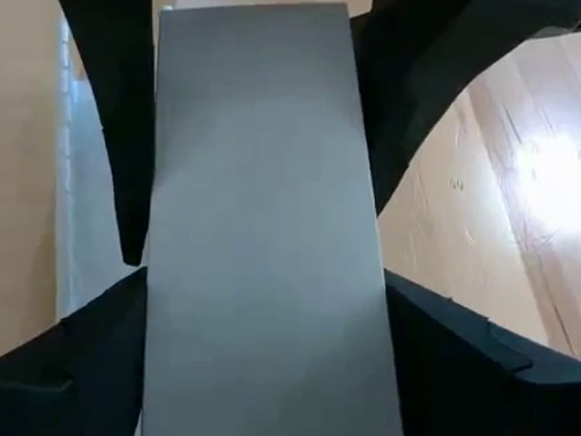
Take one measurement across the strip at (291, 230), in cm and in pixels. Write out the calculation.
True size ≈ 4.7 cm
Endpoints: (148, 230), (376, 230)
Size in the image = 376 − 148 = 228 px
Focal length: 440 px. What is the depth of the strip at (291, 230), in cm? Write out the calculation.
Depth = focal length × true size ÷ size in the image = 440 × 4.7 ÷ 228 = 9.1 cm
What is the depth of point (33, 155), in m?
0.195
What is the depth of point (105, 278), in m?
0.173
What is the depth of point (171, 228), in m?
0.089
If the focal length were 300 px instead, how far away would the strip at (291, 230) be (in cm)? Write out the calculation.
Depth = focal length × true size ÷ size in the image = 300 × 4.7 ÷ 228 = 6.2 cm
